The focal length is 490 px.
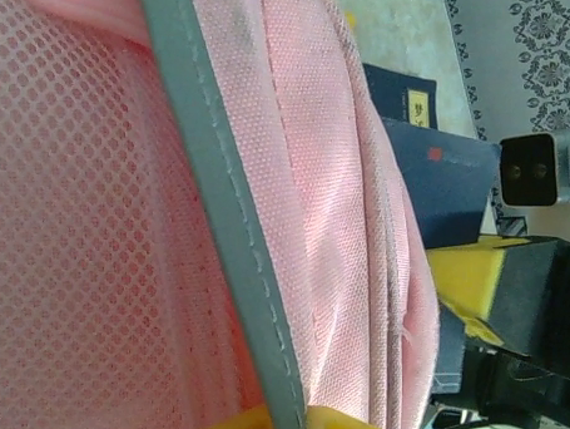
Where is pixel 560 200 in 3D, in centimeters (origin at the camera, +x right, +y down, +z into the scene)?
(15.1, -0.8, 26.7)

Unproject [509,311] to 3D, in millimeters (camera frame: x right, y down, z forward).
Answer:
(107, 46, 230)

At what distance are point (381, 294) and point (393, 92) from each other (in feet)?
1.336

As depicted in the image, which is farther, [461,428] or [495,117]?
[495,117]

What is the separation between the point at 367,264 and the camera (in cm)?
12.8

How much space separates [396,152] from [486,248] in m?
0.063

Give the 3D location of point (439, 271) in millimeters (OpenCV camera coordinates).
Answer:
(74, 28, 235)

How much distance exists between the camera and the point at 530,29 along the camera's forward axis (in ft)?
2.050

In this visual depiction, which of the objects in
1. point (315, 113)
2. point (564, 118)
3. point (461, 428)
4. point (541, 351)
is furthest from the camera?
point (564, 118)

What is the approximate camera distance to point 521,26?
2.067 feet

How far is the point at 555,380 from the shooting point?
16.66 inches

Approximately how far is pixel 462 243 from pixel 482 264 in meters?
0.024

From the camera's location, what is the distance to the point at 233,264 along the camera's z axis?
0.248 feet

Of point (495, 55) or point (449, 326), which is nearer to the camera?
point (449, 326)

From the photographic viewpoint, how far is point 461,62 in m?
0.698

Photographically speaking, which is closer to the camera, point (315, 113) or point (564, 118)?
point (315, 113)

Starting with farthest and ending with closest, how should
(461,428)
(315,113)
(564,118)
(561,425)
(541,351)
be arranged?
(564,118)
(461,428)
(561,425)
(541,351)
(315,113)

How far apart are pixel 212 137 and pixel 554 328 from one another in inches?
9.24

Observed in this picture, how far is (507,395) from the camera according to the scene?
43.5cm

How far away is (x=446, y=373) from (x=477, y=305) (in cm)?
4.3

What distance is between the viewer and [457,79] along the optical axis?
1.993 ft

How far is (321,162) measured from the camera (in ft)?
0.387

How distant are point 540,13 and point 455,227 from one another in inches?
19.59
